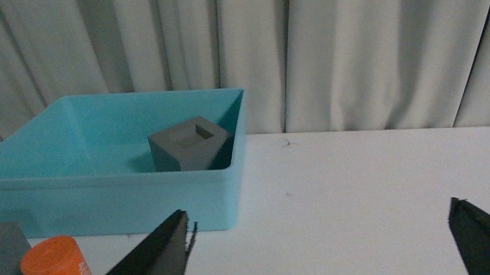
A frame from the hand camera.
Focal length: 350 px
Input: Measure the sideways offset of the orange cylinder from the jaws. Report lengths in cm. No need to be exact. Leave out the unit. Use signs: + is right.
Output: -21
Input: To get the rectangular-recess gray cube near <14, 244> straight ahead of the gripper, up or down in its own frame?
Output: down
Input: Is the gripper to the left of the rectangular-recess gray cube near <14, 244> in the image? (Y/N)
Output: N
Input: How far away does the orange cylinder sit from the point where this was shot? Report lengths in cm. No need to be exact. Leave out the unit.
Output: 31
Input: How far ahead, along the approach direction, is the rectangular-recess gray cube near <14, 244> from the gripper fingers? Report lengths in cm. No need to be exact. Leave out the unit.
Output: 17
